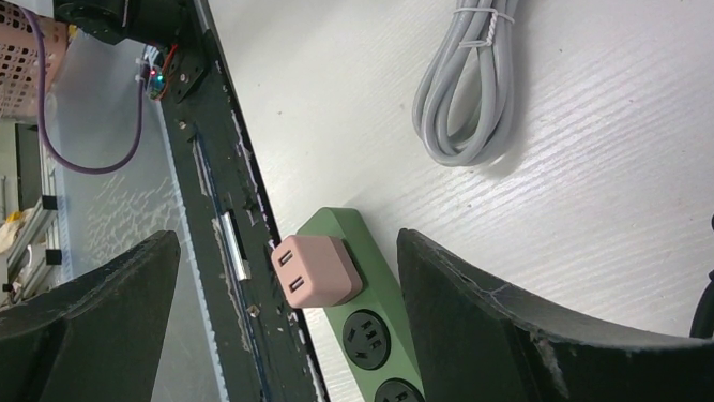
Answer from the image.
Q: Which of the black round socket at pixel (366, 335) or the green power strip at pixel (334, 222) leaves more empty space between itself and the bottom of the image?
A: the green power strip
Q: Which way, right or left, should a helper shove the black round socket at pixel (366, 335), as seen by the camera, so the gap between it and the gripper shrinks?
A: left
